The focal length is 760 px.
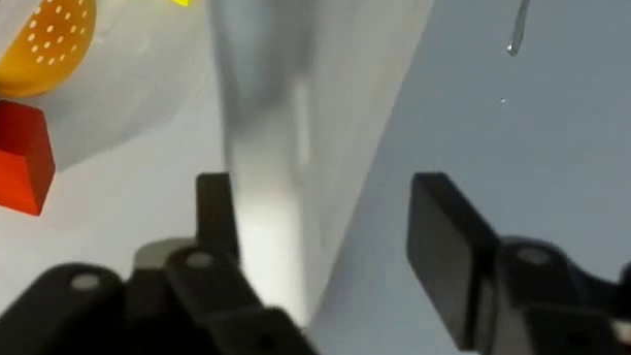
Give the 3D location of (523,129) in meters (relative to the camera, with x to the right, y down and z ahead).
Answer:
(0.201, -0.049, 0.789)

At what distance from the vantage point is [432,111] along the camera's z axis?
0.819 meters

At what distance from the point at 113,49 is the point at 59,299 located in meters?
0.318

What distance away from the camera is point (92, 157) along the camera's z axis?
440mm

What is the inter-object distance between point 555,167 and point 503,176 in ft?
0.157

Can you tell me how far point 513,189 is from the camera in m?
0.801

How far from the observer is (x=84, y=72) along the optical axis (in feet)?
1.284

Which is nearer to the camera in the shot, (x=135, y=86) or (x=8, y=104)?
(x=8, y=104)

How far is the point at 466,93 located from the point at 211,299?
716 mm

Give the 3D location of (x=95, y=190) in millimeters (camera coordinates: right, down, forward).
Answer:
(-137, 9, 460)

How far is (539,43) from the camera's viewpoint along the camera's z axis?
2.530 ft

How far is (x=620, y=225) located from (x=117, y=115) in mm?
526

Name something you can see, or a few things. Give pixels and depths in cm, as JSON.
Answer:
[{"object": "red block", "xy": [7, 158], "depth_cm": 34.4}]

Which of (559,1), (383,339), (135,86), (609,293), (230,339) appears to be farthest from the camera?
(383,339)

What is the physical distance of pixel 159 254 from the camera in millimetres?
139

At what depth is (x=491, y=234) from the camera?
5.66 inches

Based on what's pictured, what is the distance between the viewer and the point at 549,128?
78.0cm

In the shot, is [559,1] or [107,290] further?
[559,1]
